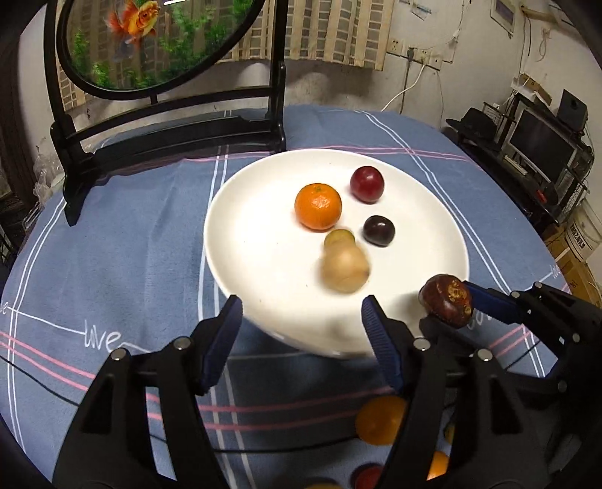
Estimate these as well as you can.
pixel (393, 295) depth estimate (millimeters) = 185
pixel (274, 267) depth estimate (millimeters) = 197
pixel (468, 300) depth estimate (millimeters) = 117
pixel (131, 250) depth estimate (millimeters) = 192
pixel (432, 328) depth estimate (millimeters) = 120
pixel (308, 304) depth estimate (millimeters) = 176
